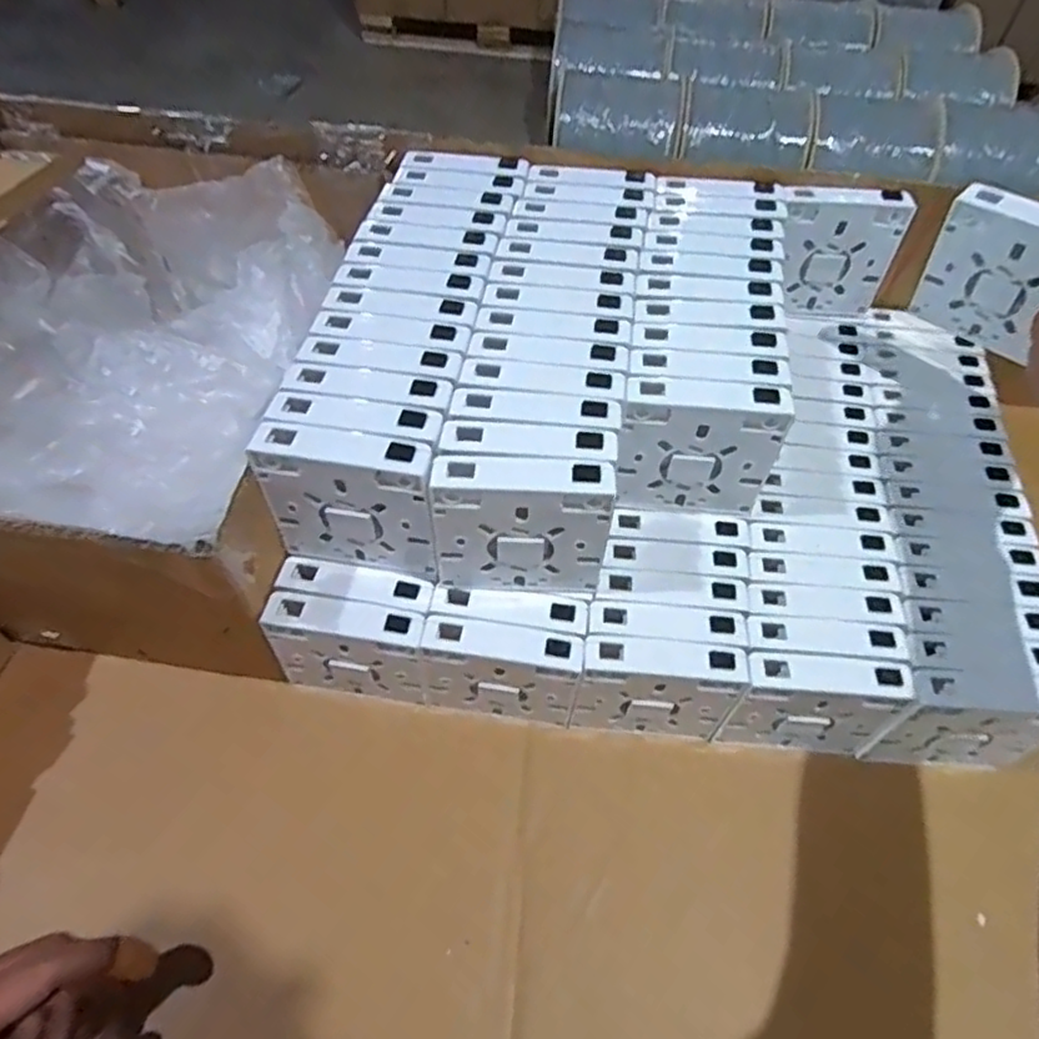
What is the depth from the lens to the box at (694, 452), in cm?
39.3
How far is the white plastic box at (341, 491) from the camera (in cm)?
36.1
